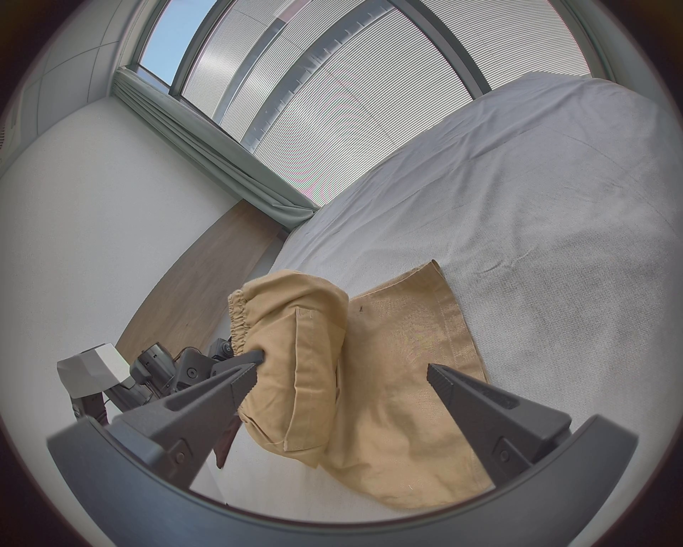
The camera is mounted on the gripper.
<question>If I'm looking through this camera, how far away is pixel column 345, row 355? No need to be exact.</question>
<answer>26 cm</answer>
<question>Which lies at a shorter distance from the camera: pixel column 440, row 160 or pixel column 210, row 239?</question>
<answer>pixel column 440, row 160</answer>
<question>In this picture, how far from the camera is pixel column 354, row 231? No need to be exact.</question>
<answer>54 cm</answer>
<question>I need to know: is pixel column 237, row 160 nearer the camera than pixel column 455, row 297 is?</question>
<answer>no</answer>
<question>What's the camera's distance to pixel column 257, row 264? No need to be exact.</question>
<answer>117 cm</answer>
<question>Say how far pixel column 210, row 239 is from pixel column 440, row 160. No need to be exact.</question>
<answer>124 cm</answer>
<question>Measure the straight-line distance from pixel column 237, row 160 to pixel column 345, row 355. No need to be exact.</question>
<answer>136 cm</answer>
